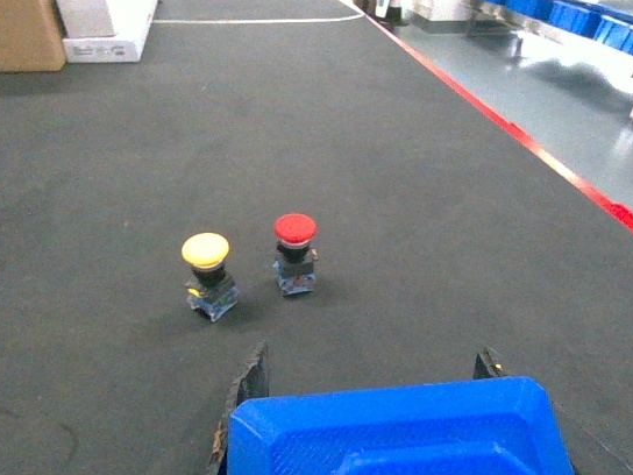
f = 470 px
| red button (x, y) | x=294, y=253 |
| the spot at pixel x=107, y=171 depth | 664 mm |
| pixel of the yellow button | x=207, y=275 |
